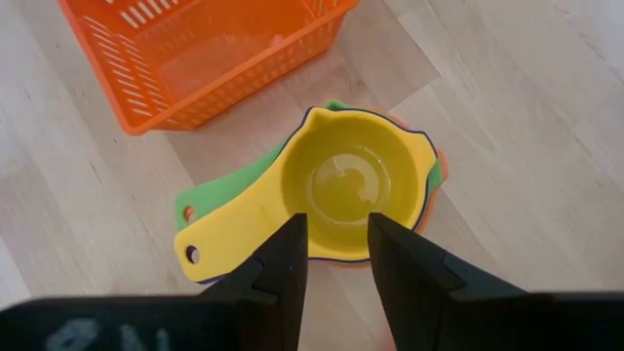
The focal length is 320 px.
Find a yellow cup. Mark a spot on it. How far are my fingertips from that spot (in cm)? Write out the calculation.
Where the fingertips would meet: at (342, 229), depth ≈ 10.9 cm
Yellow cup: at (351, 185), depth ≈ 18.8 cm
Forward = object depth − fingertip depth = 18.8 − 10.9 = 7.9 cm
Right of the fingertips ≈ 1.3 cm
Down from the fingertips ≈ -1.2 cm
Total distance = √(forward² + right² + down²) = √(7.9² + 1.3² + (-1.2)²) = 8.1 cm
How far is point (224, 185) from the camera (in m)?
0.171
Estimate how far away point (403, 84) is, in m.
0.225
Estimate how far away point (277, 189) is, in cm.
15.8
